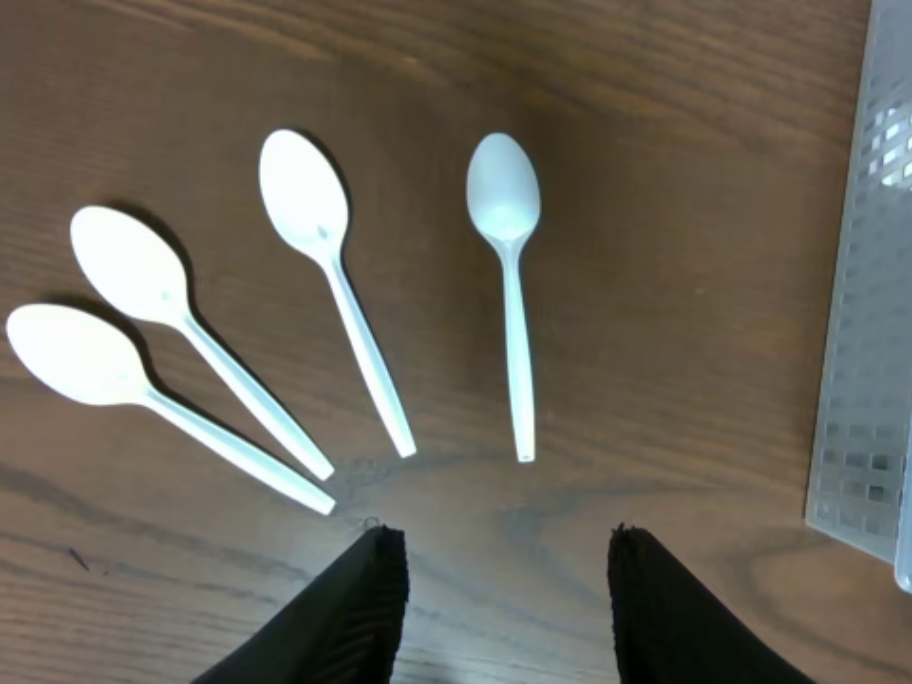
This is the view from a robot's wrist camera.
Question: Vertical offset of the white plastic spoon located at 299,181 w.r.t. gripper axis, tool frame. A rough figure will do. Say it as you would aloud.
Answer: One centimetre up

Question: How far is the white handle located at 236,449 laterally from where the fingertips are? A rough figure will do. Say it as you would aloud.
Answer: Thirteen centimetres left

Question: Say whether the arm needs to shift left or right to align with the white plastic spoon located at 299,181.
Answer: Left

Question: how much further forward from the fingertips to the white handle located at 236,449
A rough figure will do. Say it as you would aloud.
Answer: Seventeen centimetres

